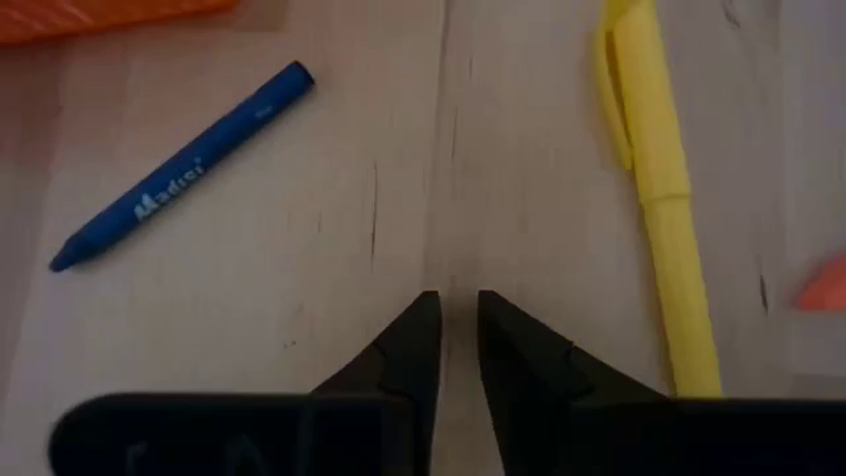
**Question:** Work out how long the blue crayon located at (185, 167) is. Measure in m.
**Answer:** 0.083

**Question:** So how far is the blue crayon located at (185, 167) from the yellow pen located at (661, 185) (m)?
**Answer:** 0.116

